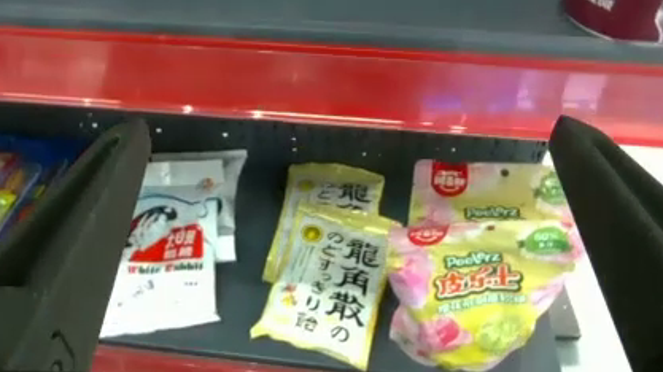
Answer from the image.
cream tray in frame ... no
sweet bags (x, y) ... (347, 282)
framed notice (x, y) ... framed notice not found
